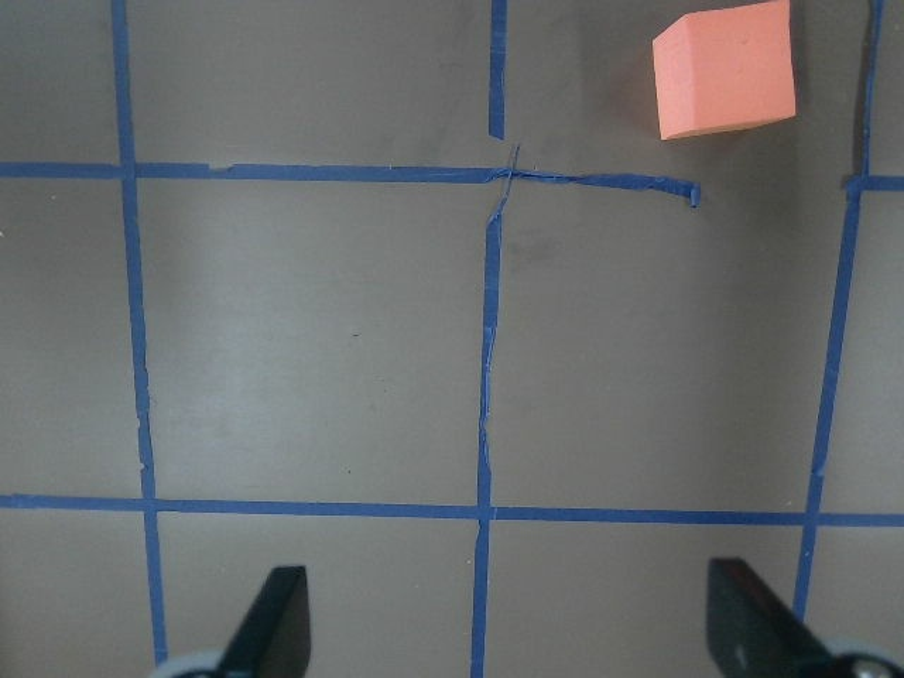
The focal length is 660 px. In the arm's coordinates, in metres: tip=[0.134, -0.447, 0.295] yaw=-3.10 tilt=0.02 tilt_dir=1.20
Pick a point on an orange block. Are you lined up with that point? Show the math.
Orange block: pixel (721, 60)
Spot straight below the gripper: (479, 372)
Error right in the image ≈ 0.136 m
Error up in the image ≈ 0.184 m
Image right, in the arm's axes = (cos(yaw), sin(yaw)) = (cos(-3.10), sin(-3.10)) = (-0.999, -0.042)
Image up, in the arm's axes = (-sin(yaw), cos(yaw)) = (0.042, -0.999)
Move = error right × image right + error up × image up = 0.136 × (-0.999, -0.042) + 0.184 × (0.042, -0.999) = (-0.128, -0.190) m
New position = tip + move = (0.134, -0.447) + (-0.128, -0.190) = (0.006, -0.637) m
Length of the move = √((-0.128)² + (-0.190)²) = 0.229 m
Lined up (within 0.02 m)? 0.229 ≥ 0.02, so no
